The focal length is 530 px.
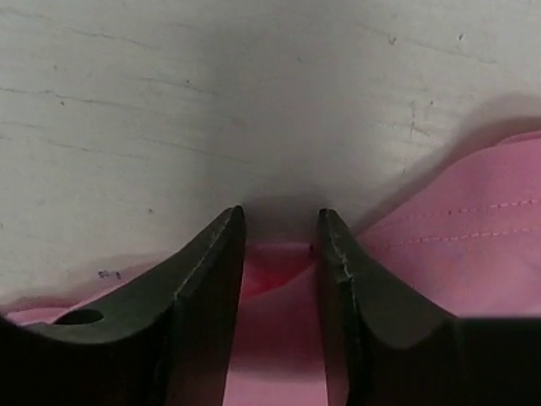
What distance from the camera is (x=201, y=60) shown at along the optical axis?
12.8cm

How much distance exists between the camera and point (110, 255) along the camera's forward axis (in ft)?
0.53

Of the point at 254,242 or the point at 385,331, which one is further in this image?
the point at 254,242

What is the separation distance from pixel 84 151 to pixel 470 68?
0.331ft

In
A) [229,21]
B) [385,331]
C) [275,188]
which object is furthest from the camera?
[275,188]

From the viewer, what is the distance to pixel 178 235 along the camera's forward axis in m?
0.15

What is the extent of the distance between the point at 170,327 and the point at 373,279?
0.127 ft

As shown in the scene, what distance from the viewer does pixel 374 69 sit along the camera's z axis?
0.413ft

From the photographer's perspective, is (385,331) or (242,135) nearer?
(385,331)

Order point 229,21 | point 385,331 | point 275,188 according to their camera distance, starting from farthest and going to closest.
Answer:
point 275,188
point 229,21
point 385,331

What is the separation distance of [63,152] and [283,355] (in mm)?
83

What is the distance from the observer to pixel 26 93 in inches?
5.34

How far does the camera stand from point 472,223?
14.0 centimetres

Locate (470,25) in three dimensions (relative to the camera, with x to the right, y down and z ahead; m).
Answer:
(0.047, -0.041, 0.118)

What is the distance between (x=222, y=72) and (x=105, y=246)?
6.5cm

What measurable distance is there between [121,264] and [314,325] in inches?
2.34

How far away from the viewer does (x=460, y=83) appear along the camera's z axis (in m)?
0.13

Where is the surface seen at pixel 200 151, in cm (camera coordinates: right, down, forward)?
(-1.8, -1.4, 14.1)

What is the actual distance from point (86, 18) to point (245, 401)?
0.12 meters

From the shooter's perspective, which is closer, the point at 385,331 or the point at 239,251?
the point at 385,331

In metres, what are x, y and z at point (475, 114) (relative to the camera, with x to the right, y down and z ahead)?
(0.052, -0.022, 0.130)

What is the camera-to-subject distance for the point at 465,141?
0.13 m

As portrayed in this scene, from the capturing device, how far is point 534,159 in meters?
0.13
